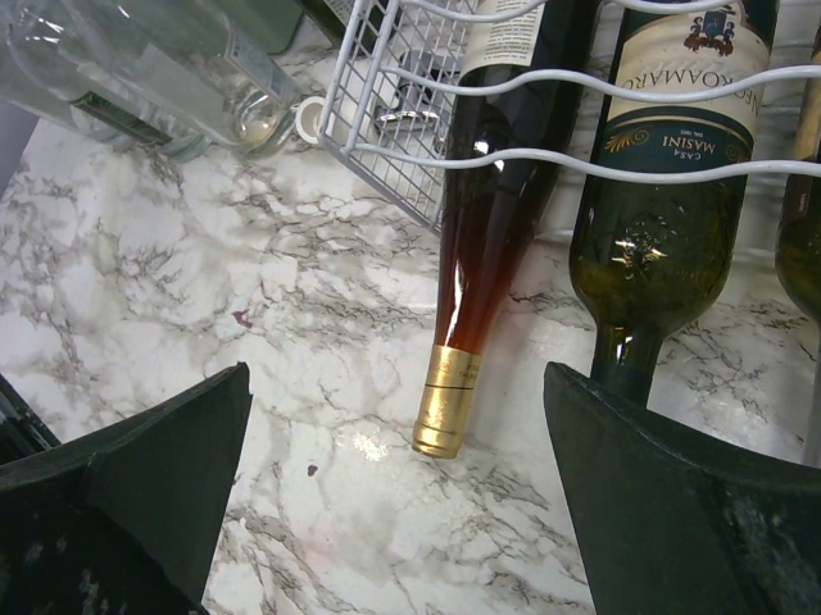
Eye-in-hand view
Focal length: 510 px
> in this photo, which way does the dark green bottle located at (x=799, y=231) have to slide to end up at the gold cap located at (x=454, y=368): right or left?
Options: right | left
left
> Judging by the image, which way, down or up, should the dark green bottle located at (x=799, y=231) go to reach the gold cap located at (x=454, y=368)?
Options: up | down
down
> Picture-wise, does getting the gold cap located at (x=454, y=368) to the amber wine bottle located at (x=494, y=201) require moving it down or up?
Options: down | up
up
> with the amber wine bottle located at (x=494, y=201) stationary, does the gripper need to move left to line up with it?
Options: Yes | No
No
